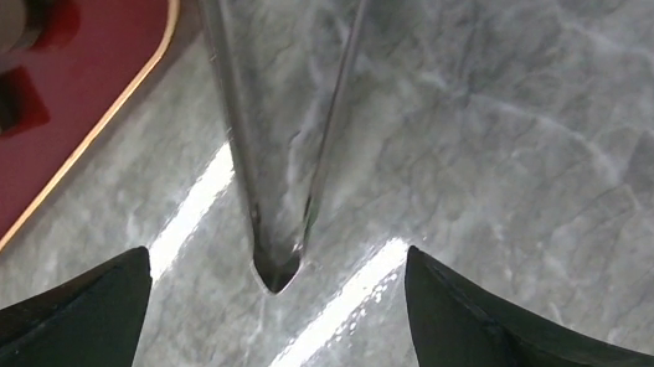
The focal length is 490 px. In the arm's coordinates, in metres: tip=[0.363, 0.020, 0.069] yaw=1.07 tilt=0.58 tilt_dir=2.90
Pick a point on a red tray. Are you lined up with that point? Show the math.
Red tray: at (107, 35)
Spot straight below the gripper: (304, 204)
Error right in the image ~ -0.078 m
Error up in the image ~ 0.068 m
Image right, in the arm's axes = (cos(yaw), sin(yaw)) = (cos(1.07), sin(1.07)) = (0.480, 0.877)
Image up, in the arm's axes = (-sin(yaw), cos(yaw)) = (-0.877, 0.480)
Move = error right * image right + error up * image up = -0.078 * (0.480, 0.877) + 0.068 * (-0.877, 0.480) = (-0.097, -0.036) m
Target = tip + move = (0.363, 0.020) + (-0.097, -0.036) = (0.266, -0.016) m
Length of the move = sqrt((-0.097)**2 + (-0.036)**2) = 0.103 m
Lined up (within 0.02 m)? 0.103 >= 0.02, so no
